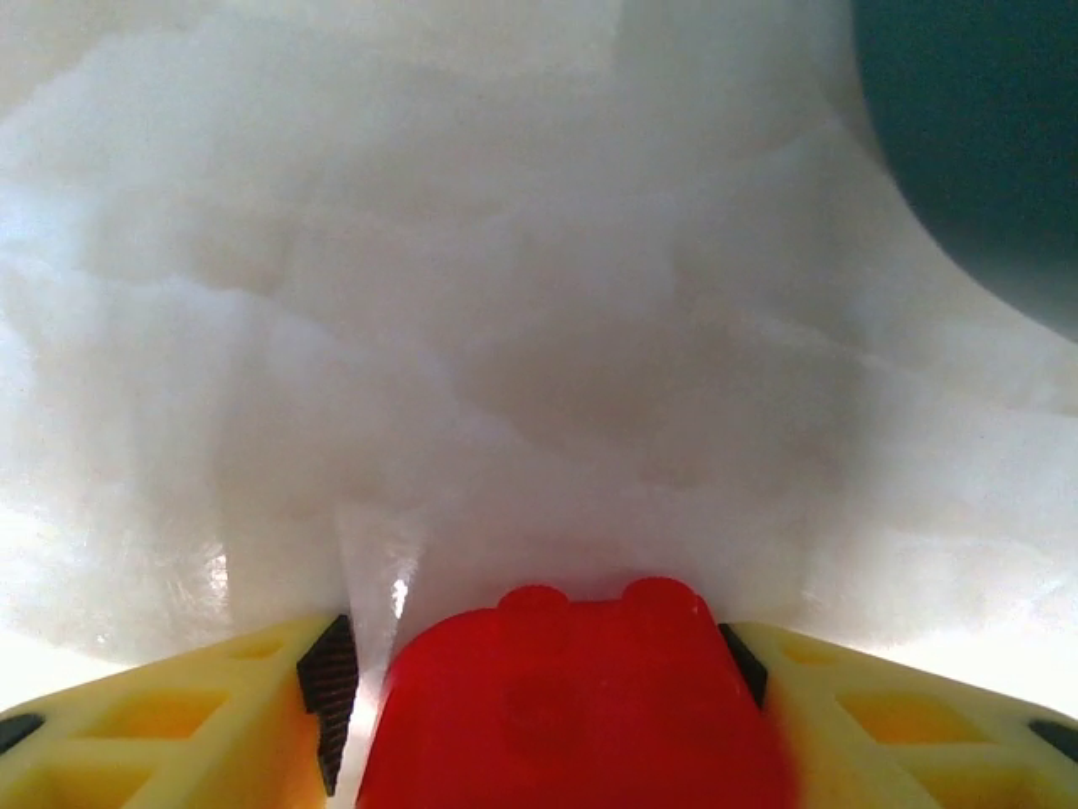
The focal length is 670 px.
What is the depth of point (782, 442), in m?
0.09
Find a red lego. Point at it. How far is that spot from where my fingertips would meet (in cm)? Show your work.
Where the fingertips would meet: at (533, 652), depth ≈ 9.4 cm
Red lego: at (573, 700), depth ≈ 7.2 cm
Ahead = object depth - fingertip depth = 7.2 - 9.4 = -2.2 cm
Right of the fingertips ≈ 0.4 cm
Down from the fingertips ≈ -0.3 cm
Total distance = sqrt(ahead^2 + right^2 + down^2) = sqrt((-2.2)^2 + 0.4^2 + (-0.3)^2) = 2.3 cm
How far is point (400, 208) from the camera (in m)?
0.08
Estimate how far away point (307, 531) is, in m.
0.09
